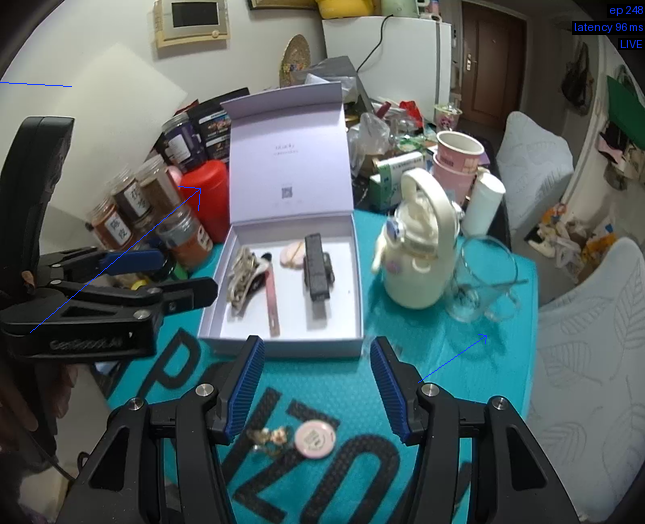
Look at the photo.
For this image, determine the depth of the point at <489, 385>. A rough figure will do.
26 centimetres

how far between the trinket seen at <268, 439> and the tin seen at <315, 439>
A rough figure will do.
6 centimetres

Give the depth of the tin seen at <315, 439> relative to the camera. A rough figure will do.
24 centimetres

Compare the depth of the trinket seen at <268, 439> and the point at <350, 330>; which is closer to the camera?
the trinket seen at <268, 439>

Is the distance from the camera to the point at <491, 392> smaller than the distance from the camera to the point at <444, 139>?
yes

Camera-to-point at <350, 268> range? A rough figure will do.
40 centimetres

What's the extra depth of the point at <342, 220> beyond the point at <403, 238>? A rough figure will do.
16 centimetres

